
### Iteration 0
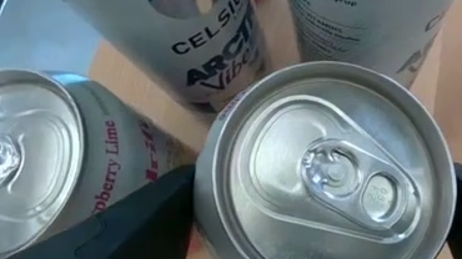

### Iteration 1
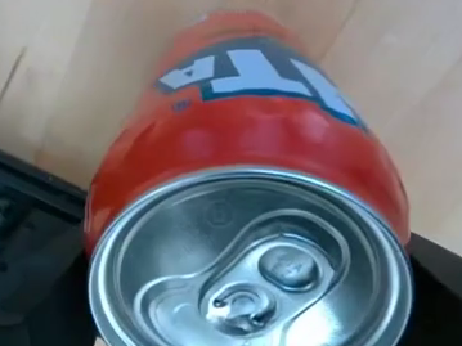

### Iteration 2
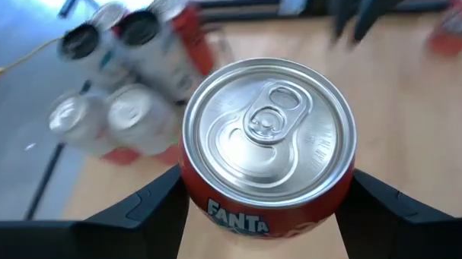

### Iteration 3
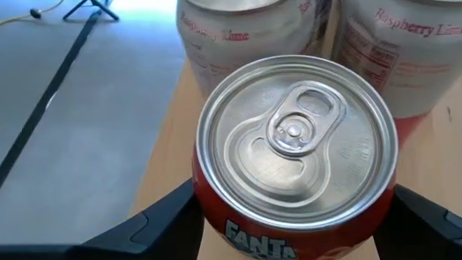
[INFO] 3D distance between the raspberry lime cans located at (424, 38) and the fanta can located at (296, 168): 0.08 meters
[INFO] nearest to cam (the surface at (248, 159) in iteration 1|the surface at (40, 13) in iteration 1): the surface at (248, 159) in iteration 1
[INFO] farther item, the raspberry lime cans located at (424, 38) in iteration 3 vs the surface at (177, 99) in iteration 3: the surface at (177, 99) in iteration 3
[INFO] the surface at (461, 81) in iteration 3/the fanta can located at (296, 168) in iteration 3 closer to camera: the fanta can located at (296, 168) in iteration 3
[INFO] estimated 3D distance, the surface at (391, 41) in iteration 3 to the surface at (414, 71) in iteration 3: 0.02 meters
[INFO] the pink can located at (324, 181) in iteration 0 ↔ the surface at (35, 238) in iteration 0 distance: 0.07 meters
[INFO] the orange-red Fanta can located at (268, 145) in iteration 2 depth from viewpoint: 0.08 meters
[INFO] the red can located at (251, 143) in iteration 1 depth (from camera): 0.07 meters
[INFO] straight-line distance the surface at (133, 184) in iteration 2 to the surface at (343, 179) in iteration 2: 0.34 meters
